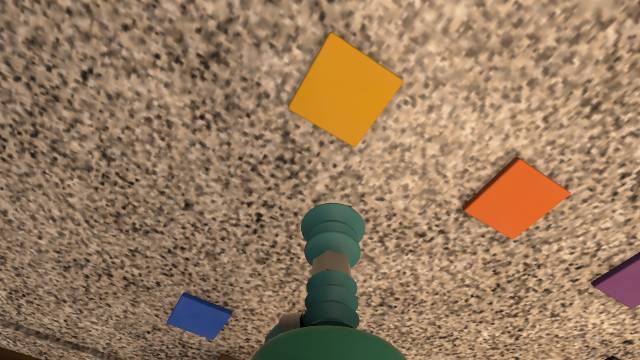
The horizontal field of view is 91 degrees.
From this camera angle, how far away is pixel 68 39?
0.254 m

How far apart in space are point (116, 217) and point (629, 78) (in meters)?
0.497

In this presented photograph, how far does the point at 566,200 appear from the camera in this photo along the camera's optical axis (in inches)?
12.26

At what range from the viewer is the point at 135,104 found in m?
0.280

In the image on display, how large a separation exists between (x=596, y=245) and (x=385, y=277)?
0.227m

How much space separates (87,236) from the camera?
366 mm

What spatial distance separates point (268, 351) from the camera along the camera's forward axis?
67 millimetres

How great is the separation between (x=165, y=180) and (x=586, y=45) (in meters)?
0.383

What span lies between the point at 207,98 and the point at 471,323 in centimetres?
42.2

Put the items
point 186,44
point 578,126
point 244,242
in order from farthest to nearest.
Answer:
point 244,242, point 578,126, point 186,44

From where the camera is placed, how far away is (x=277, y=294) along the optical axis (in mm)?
404

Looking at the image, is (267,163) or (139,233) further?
(139,233)

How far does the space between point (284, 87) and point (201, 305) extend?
30.8 cm

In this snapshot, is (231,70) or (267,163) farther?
(267,163)

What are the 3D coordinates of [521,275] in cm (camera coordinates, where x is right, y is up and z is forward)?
(23.5, -11.1, 36.7)

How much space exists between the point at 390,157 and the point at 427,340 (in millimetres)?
298

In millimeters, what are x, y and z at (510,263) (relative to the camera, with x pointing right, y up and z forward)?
(217, -95, 358)

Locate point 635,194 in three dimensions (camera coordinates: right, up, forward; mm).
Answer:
(305, -14, 304)

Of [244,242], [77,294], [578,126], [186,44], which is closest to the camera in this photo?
[186,44]

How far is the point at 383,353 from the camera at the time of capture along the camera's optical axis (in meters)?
0.064

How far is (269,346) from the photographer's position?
6.8 cm

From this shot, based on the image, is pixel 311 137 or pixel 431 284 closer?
pixel 311 137

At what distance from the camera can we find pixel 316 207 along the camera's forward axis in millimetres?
118
